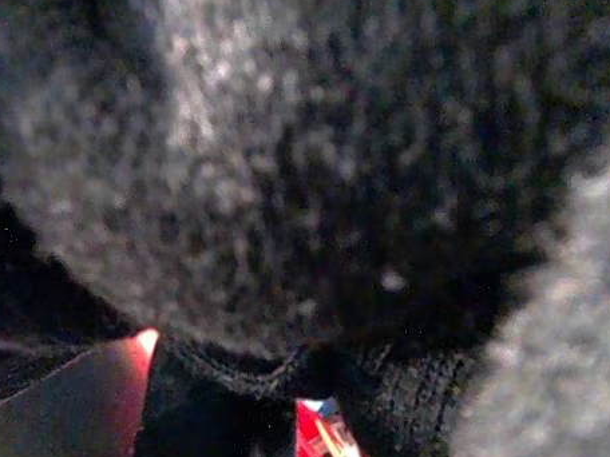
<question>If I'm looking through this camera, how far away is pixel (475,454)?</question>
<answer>48 mm</answer>
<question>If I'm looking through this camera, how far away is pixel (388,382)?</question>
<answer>59 mm</answer>
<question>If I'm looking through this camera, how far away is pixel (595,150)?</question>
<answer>50 mm</answer>
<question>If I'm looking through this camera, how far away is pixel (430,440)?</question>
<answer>55 mm</answer>
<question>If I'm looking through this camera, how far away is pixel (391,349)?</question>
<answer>59 mm</answer>
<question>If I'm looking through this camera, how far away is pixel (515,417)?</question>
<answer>48 mm</answer>
